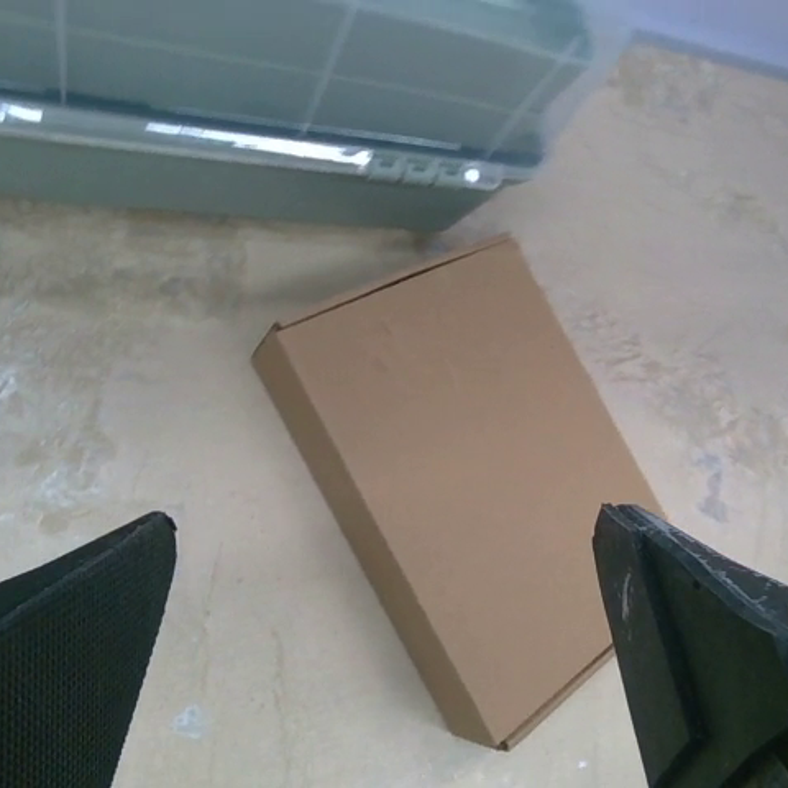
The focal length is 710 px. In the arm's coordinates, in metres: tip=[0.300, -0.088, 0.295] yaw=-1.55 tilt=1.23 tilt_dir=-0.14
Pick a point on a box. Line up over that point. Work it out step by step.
Box: pixel (458, 439)
Going straight down, the gripper lands at: (200, 602)
Error right in the image ~ 0.126 m
Error up in the image ~ 0.093 m
Image right, in the arm's axes = (cos(yaw), sin(yaw)) = (cos(-1.55), sin(-1.55)) = (0.021, -1.000)
Image up, in the arm's axes = (-sin(yaw), cos(yaw)) = (1.000, 0.021)
Move = error right * image right + error up * image up = 0.126 * (0.021, -1.000) + 0.093 * (1.000, 0.021) = (0.096, -0.124) m
Goal = tip + move = (0.300, -0.088) + (0.096, -0.124) = (0.396, -0.212) m
Length of the move = sqrt(0.096**2 + (-0.124)**2) = 0.157 m
Lined up to begin with (within 0.02 m)? 0.157 >= 0.02, so no
